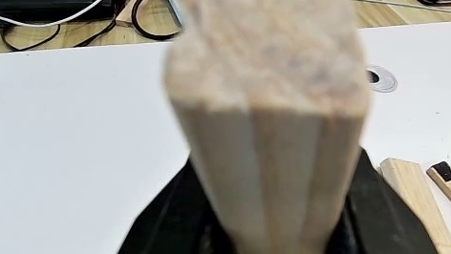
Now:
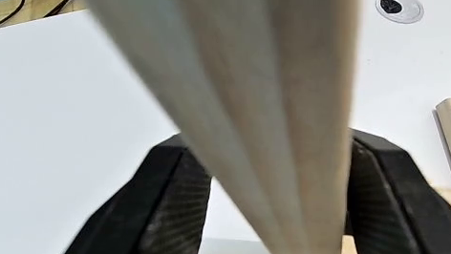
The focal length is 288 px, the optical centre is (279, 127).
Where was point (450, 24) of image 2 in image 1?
[418, 97]
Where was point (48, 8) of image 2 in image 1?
[78, 40]
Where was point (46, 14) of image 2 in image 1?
[76, 45]
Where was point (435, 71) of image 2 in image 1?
[401, 134]
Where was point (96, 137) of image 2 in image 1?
[102, 154]
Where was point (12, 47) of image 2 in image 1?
[43, 68]
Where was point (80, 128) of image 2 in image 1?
[90, 144]
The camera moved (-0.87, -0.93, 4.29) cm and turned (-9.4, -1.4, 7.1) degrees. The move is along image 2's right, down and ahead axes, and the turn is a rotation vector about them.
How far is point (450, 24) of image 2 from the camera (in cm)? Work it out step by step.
In image 1: (418, 97)
Lens distortion: small
With the camera's turn undone = (418, 97) rotated by (9.4, 1.4, -7.1) degrees = (424, 29)
Disparity in x = 424 - 450 = -26 px
Pixels from centre = 424 - 279 = 145 px
Depth = (focal length * move right - pixels from centre * move ahead) / disparity = (288 * (-0.87) - 145 * 4.29) / (-26) = (-250.56 - 622.05) / (-26) = -872.61 / (-26) = 33.6 cm
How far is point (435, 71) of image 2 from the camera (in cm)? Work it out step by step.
In image 1: (401, 134)
Lens distortion: small
With the camera's turn undone = (401, 134) rotated by (9.4, 1.4, -7.1) degrees = (408, 70)
Disparity in x = 408 - 435 = -27 px
Pixels from centre = 408 - 279 = 129 px
Depth = (focal length * move right - pixels from centre * move ahead) / disparity = (288 * (-0.87) - 129 * 4.29) / (-27) = (-250.56 - 553.41) / (-27) = -803.97 / (-27) = 29.8 cm
